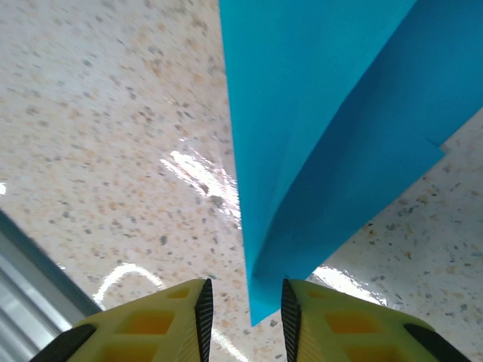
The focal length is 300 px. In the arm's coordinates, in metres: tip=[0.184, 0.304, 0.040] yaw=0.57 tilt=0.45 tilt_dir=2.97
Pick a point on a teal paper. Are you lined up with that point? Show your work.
Teal paper: at (349, 90)
Where the gripper would land: (271, 257)
Gap right in the picture ≈ 0.028 m
Gap up in the picture ≈ 0.064 m
Picture right, in the arm's axes = (cos(yaw), sin(yaw)) = (cos(0.57), sin(0.57)) = (0.842, 0.540)
Picture up, in the arm's axes = (-sin(yaw), cos(yaw)) = (-0.540, 0.842)
Move = gap right × picture right + gap up × picture up = 0.028 × (0.842, 0.540) + 0.064 × (-0.540, 0.842) = (-0.011, 0.069) m
New position = tip + move = (0.184, 0.304) + (-0.011, 0.069) = (0.173, 0.373) m
Distance to move = √((-0.011)² + 0.069²) = 0.070 m
Lined up (within 0.02 m)? 0.070 ≥ 0.02, so no
